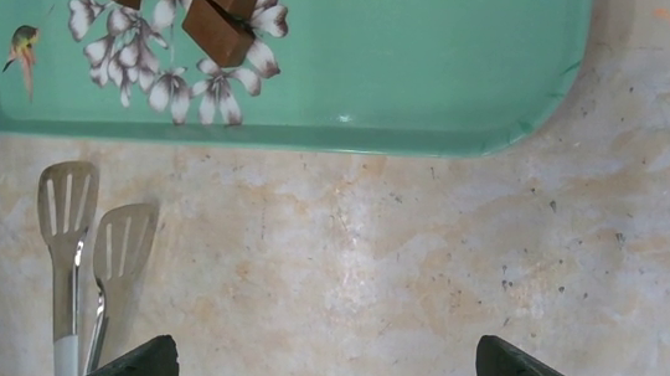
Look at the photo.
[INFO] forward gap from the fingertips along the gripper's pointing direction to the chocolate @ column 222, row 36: 18.7 centimeters
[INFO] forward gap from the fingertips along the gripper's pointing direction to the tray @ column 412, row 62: 14.9 centimeters
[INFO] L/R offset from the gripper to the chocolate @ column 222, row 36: Left by 5.6 centimeters
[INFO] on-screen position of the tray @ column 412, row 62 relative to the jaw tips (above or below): Above
